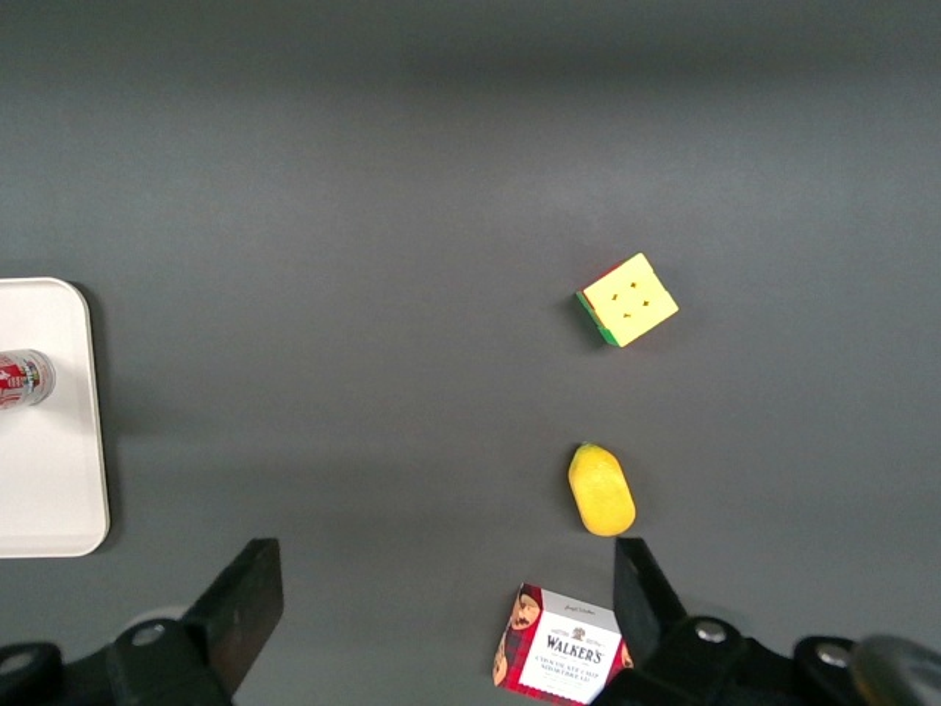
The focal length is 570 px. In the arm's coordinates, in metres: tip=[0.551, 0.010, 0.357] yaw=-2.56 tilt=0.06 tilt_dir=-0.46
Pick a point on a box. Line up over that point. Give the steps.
Box: at (563, 647)
Where the gripper would land: (480, 379)
Gap right in the picture ≈ 0.070 m
Gap up in the picture ≈ -0.239 m
Picture right, in the arm's axes = (cos(yaw), sin(yaw)) = (cos(-2.56), sin(-2.56)) = (-0.836, -0.549)
Picture up, in the arm's axes = (-sin(yaw), cos(yaw)) = (0.549, -0.836)
Move = gap right · picture right + gap up · picture up = 0.070 · (-0.836, -0.549) + (-0.239) · (0.549, -0.836) = (-0.190, 0.161) m
New position = tip + move = (0.551, 0.010) + (-0.190, 0.161) = (0.361, 0.171) m
Distance to move = √((-0.190)² + 0.161²) = 0.249 m
Lined up before the move (within 0.02 m)? 0.249 ≥ 0.02, so no
